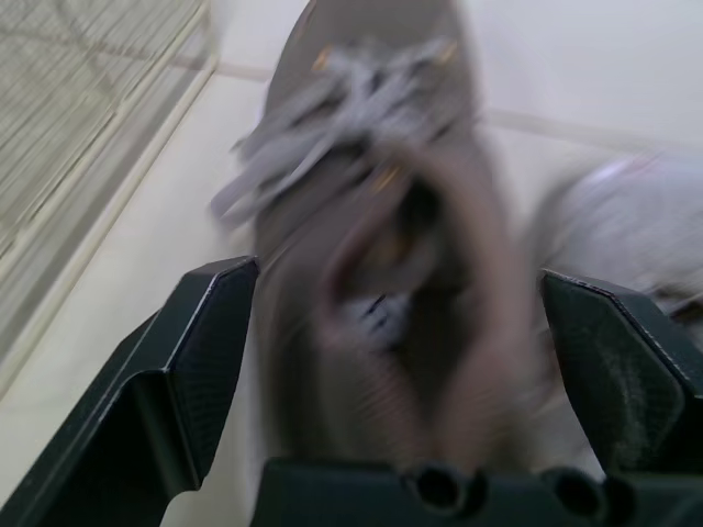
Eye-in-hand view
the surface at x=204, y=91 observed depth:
8.3 inches
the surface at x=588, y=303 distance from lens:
3.2 inches
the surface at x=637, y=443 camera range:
2.7 inches
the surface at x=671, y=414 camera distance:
2.4 inches
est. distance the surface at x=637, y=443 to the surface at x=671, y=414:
0.4 inches
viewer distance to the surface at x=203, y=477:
2.8 inches
